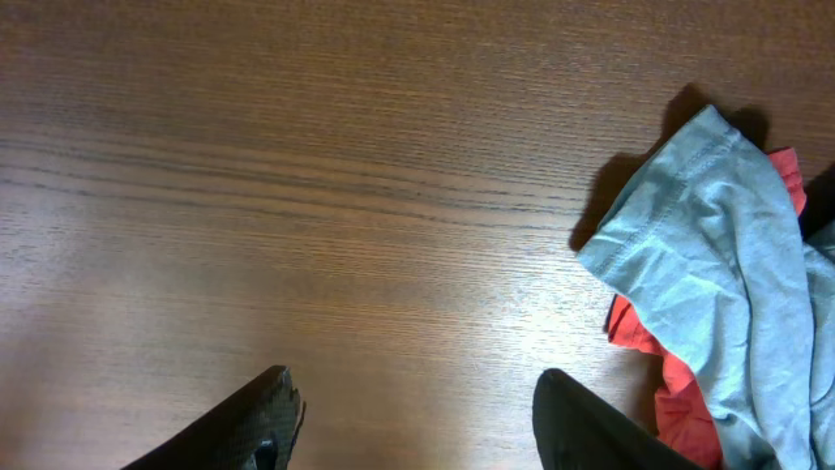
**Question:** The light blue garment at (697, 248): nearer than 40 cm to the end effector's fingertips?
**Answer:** Yes

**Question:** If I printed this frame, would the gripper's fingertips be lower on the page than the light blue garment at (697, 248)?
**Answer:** Yes

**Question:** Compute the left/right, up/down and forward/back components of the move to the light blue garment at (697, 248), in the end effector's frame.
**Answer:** Right by 14.2 cm, down by 2.4 cm, forward by 11.9 cm

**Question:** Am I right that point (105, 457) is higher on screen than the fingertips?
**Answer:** No

